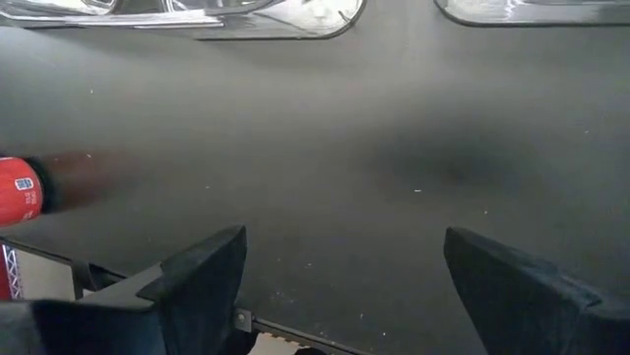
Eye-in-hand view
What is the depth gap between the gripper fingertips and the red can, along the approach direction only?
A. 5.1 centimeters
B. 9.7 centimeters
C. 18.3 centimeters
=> C. 18.3 centimeters
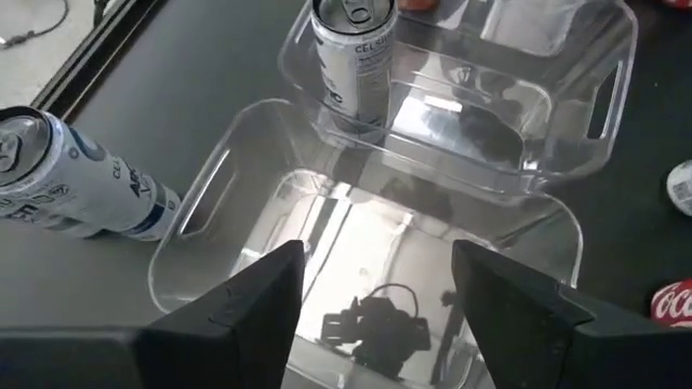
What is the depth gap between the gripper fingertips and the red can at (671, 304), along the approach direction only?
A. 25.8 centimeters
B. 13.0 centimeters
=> B. 13.0 centimeters
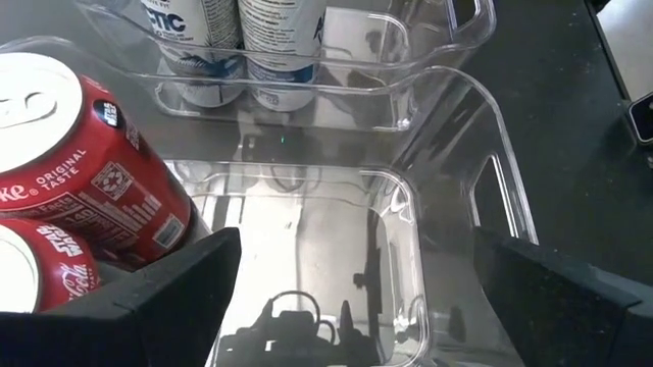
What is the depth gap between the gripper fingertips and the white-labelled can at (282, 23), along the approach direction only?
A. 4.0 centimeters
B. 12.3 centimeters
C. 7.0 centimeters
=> B. 12.3 centimeters
